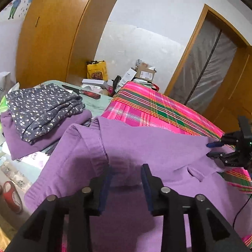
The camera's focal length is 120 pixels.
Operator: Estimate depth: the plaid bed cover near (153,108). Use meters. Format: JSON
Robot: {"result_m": 0.400}
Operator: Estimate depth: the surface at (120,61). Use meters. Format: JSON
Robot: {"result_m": 1.259}
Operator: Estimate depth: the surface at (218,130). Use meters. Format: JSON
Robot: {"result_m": 0.591}
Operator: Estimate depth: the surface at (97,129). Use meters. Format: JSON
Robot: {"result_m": 0.198}
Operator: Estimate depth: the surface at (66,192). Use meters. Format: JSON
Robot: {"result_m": 0.109}
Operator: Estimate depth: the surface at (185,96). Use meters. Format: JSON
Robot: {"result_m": 1.625}
